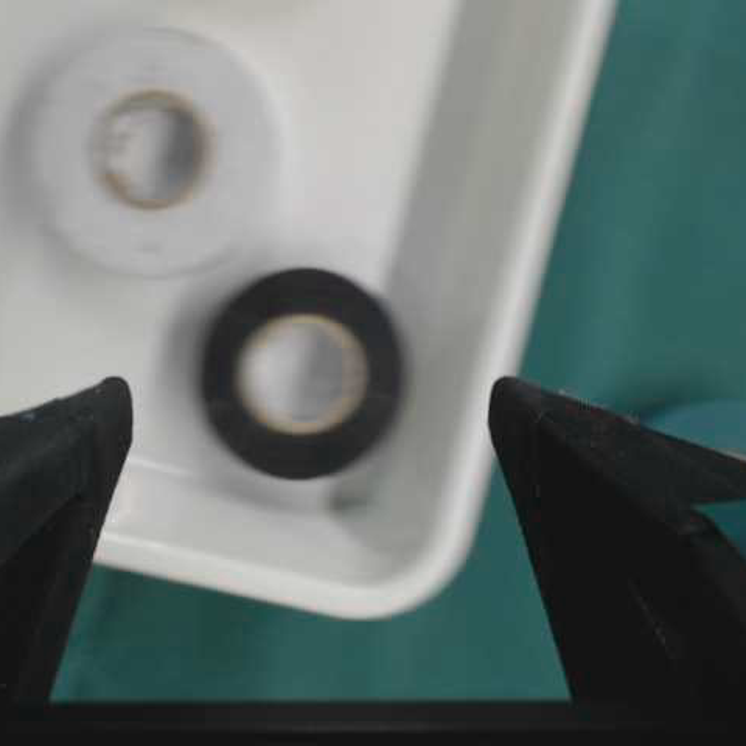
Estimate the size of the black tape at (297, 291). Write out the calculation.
True size: about 6.4 cm
Opposite edges: (302, 269), (302, 477)
Apparent size = 477 - 269 = 208 px
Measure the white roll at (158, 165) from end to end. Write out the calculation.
True size: about 7.3 cm
Opposite edges: (129, 33), (181, 269)
Apparent size = sqrt((181 - 129)^2 + (269 - 33)^2) = 242 px
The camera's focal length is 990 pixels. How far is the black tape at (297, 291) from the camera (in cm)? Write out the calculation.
Distance = focal length * true size / apparent size = 990 * 6.4 / 208 = 30.5 cm
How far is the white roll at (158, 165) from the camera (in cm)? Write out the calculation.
Distance = focal length * true size / apparent size = 990 * 7.3 / 242 = 29.9 cm
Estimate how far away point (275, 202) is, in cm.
32.3
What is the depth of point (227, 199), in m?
0.303
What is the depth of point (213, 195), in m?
0.303
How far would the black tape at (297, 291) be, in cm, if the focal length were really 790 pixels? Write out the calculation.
Distance = focal length * true size / apparent size = 790 * 6.4 / 208 = 24.3 cm
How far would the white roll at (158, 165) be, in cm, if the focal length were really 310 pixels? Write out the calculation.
Distance = focal length * true size / apparent size = 310 * 7.3 / 242 = 9.4 cm
